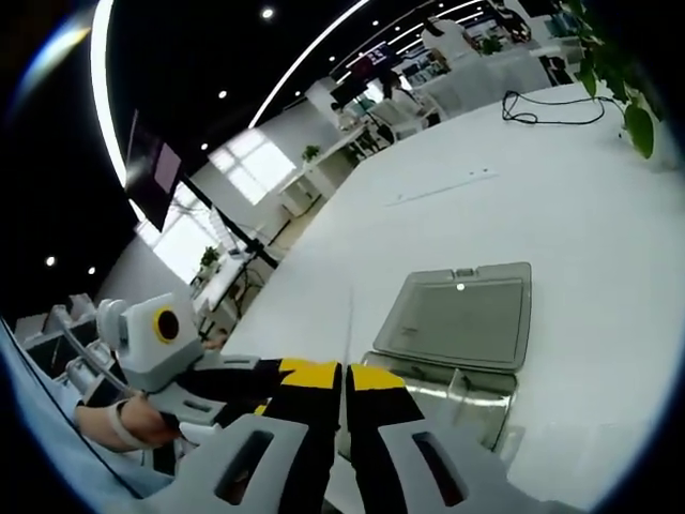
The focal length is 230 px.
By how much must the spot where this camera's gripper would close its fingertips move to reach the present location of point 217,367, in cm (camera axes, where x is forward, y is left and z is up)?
(2.5, 10.7, -2.5)

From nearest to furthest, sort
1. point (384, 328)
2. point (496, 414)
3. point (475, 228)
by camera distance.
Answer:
point (496, 414)
point (384, 328)
point (475, 228)

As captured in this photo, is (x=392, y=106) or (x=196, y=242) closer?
(x=392, y=106)

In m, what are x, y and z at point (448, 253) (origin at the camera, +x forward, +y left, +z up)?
(0.312, -0.157, 0.014)

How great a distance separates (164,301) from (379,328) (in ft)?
0.870

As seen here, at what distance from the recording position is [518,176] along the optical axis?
0.970 ft

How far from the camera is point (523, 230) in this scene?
0.233 m

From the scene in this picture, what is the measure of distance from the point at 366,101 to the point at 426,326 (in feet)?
12.392

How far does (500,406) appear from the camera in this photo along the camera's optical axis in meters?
0.132

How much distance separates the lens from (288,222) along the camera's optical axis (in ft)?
16.828

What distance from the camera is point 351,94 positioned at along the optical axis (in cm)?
283.4

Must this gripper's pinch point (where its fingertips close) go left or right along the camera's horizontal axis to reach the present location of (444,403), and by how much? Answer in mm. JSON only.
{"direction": "right", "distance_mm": 95}

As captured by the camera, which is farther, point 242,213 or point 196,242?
point 242,213

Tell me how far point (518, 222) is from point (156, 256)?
522.0cm

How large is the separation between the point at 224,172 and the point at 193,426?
5.459m

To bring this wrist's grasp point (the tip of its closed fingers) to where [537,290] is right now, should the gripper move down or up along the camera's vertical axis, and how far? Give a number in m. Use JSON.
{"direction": "up", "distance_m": 0.031}

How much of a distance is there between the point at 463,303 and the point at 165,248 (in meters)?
5.093

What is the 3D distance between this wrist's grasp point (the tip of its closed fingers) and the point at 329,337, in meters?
0.248

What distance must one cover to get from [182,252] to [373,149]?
4.313m

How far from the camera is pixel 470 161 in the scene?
1.436ft

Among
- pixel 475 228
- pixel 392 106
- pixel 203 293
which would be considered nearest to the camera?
pixel 475 228

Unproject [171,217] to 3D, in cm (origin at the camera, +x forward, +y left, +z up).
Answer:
(369.2, 359.4, 93.2)

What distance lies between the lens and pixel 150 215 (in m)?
0.839

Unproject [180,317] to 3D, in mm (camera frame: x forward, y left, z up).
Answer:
(144, 131, -44)

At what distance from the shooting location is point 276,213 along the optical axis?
195.96 inches

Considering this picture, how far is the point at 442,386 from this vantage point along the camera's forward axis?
189mm

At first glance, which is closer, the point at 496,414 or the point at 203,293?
the point at 496,414
